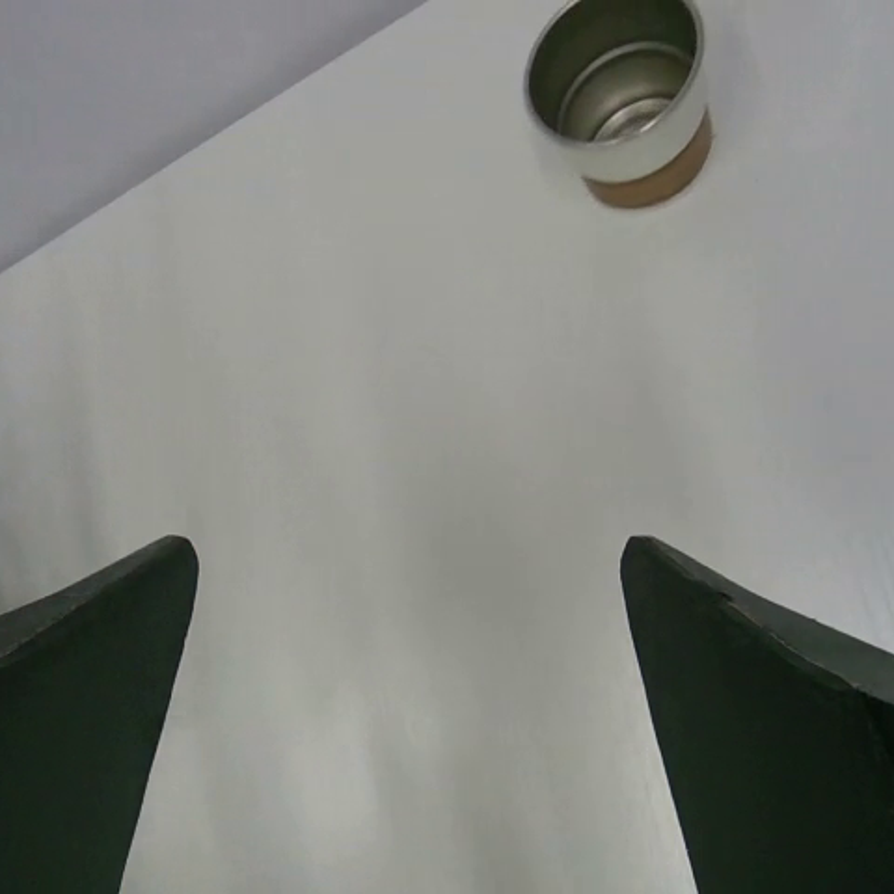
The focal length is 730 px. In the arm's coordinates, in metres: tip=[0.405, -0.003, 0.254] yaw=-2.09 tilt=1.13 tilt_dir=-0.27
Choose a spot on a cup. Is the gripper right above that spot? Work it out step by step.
Cup: pixel (613, 79)
Spot straight below the gripper: (636, 580)
Offset right in the picture ≈ 0.015 m (measured in the arm's xy plane; from this camera angle, the point appears left of the landing spot)
Offset up in the picture ≈ 0.231 m
Picture right, in the arm's axes = (cos(yaw), sin(yaw)) = (cos(-2.09), sin(-2.09)) = (-0.496, -0.868)
Picture up, in the arm's axes = (-sin(yaw), cos(yaw)) = (0.868, -0.496)
Move = offset right * picture right + offset up * picture up = 0.015 * (-0.496, -0.868) + 0.231 * (0.868, -0.496) = (0.193, -0.128) m
Target = tip + move = (0.405, -0.003) + (0.193, -0.128) = (0.598, -0.131) m
Length of the move = sqrt(0.193^2 + (-0.128)^2) = 0.232 m
Lined up (within 0.02 m)? 0.232 >= 0.02, so no
